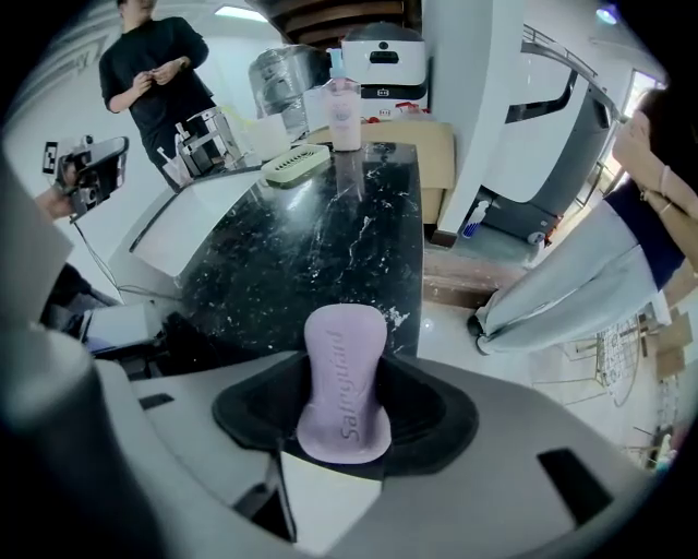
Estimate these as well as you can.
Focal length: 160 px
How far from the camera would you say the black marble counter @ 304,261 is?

15.7 centimetres

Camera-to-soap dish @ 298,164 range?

24.3 centimetres

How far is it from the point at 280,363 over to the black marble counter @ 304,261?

10.1 centimetres

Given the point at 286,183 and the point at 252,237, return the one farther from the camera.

The point at 286,183

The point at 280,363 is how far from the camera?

7.3 centimetres

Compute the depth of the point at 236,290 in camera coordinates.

14.7 centimetres

